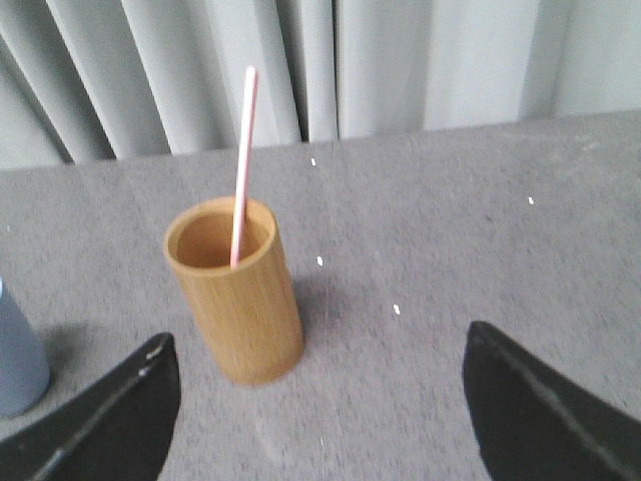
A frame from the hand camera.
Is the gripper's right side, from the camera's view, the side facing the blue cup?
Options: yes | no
no
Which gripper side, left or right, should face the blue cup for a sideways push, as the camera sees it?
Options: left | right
left
